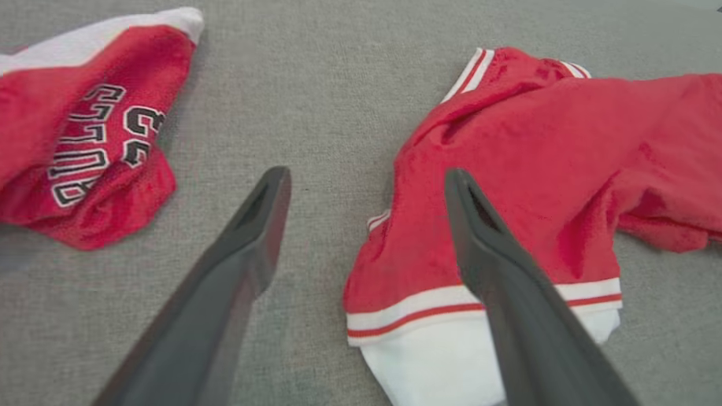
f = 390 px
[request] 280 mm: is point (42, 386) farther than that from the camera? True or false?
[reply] false
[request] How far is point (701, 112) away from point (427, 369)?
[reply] ~345 mm
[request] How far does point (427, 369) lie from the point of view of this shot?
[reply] ~188 mm
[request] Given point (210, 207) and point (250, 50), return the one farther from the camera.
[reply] point (250, 50)
